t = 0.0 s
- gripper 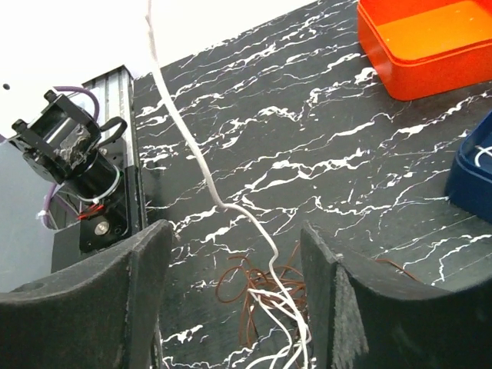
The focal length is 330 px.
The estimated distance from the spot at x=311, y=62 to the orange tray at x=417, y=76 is 18 cm.
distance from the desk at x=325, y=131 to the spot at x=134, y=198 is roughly 27 cm
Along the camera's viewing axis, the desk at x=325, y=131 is 43 cm out.
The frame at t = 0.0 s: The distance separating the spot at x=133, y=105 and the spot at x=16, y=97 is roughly 26 cm.
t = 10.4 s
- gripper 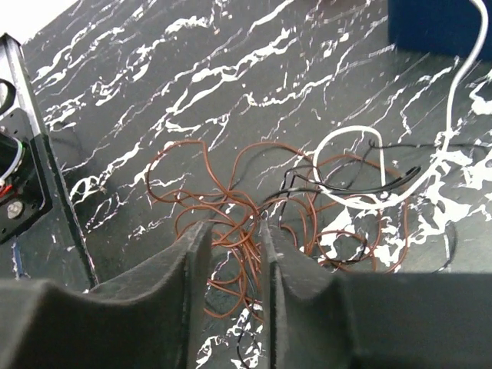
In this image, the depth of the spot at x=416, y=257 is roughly 20 cm.
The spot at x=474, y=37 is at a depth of 23 cm.
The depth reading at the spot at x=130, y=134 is 35 cm.
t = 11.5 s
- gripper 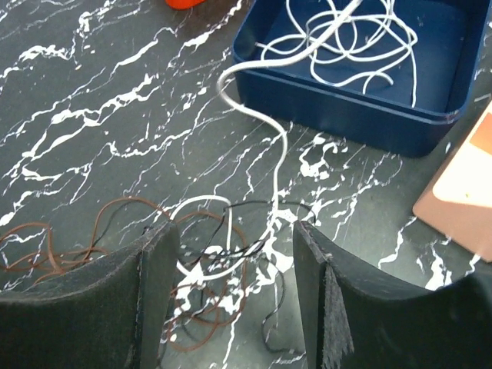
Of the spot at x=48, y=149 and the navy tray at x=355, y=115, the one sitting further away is the spot at x=48, y=149.
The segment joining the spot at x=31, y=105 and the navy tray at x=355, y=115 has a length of 33 cm.
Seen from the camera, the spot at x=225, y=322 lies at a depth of 24 cm.
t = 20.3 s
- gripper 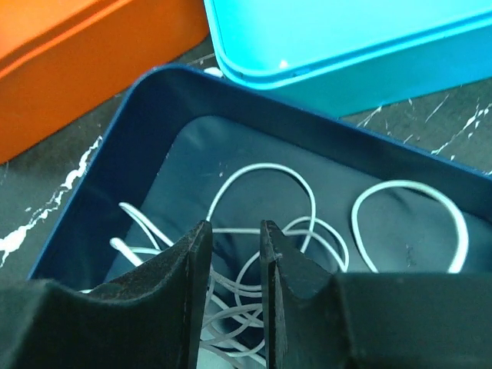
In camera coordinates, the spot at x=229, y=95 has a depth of 15 cm.
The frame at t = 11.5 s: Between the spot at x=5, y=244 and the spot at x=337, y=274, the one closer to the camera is the spot at x=337, y=274.
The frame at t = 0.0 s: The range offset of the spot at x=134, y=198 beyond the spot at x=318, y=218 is 9 cm.
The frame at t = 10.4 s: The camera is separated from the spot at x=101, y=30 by 48 cm.
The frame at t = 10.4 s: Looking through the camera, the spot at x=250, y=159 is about 28 cm away.
